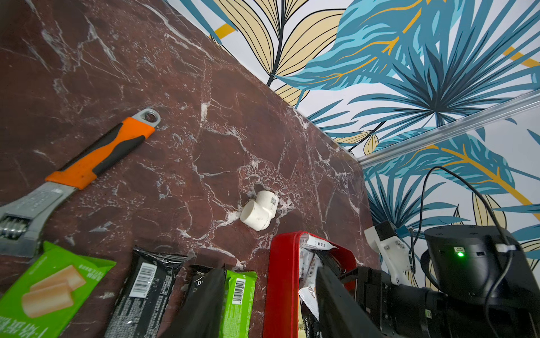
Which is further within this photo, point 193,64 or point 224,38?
point 224,38

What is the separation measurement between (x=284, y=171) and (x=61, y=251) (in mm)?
328

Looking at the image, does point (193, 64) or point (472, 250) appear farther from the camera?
point (193, 64)

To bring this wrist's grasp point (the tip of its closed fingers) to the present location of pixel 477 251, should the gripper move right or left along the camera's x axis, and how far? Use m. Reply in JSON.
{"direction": "right", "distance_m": 0.204}

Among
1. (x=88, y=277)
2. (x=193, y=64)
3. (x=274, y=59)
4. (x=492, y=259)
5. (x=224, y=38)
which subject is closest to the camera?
(x=88, y=277)

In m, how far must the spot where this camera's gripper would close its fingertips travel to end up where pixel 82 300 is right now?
0.17

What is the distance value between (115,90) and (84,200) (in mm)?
126

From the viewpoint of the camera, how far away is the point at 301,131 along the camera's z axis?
50.7 cm

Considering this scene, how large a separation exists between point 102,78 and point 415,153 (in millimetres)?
864

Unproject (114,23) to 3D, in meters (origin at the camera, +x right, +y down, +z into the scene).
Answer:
(-0.206, -0.180, 0.251)

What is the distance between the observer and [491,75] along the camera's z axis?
47.3 cm

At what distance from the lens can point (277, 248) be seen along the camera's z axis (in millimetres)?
306

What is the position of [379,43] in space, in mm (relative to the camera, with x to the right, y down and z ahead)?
(238, -252, 407)

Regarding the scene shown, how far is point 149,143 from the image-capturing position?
0.24m

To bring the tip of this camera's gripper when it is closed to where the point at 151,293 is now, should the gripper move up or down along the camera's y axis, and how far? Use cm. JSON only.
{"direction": "down", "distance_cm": 6.4}

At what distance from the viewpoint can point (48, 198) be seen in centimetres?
15.9

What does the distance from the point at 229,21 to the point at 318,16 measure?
17.3cm

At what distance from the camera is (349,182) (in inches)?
24.71

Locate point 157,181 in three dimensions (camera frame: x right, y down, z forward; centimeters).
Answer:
(-13.6, 1.5, 23.0)

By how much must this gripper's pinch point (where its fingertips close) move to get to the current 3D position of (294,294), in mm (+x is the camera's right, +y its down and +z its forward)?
(34, 108, 158)

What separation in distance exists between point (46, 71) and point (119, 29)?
0.11 meters

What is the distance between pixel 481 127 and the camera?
57.7cm

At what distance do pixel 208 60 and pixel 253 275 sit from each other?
0.35 m

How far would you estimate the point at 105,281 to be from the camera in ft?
0.58

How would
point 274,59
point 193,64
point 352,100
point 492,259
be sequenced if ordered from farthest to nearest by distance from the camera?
point 352,100
point 274,59
point 193,64
point 492,259

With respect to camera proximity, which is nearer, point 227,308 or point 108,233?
point 108,233

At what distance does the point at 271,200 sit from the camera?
11.90 inches
